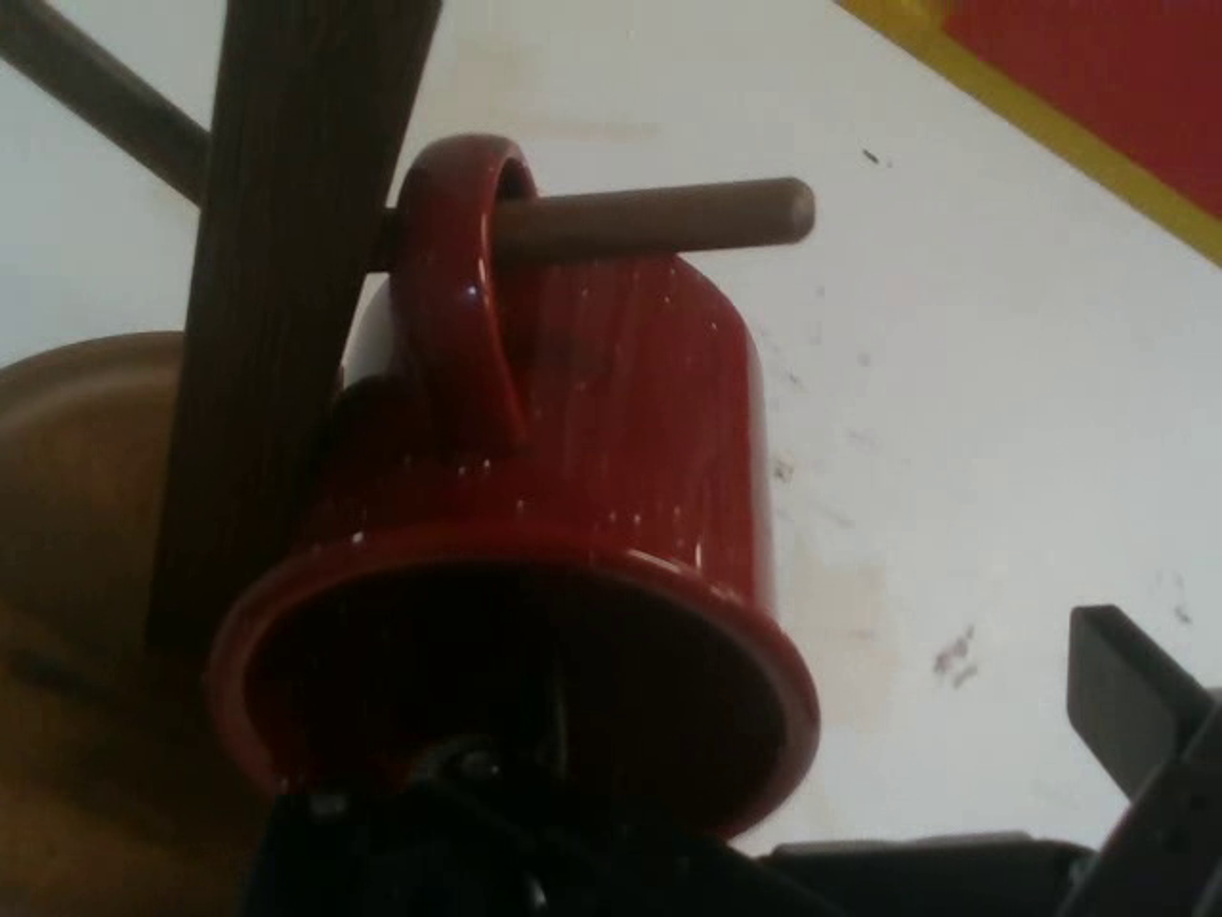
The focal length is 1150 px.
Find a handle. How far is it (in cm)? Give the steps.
Pixel: (443, 287)
Edges: (454, 448), (467, 137)
Size in pixels = sqrt((467 - 454)^2 + (448 - 137)^2) = 311 px
Physical size: about 4.7 cm
Distance from the camera = focal length * physical size / size in pixels = 1150 * 4.7 / 311 = 17.4 cm
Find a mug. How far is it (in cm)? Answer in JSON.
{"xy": [541, 495], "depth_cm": 16.7}
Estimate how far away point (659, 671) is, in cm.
21.4
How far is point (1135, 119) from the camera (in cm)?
84.6
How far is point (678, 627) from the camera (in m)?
0.213
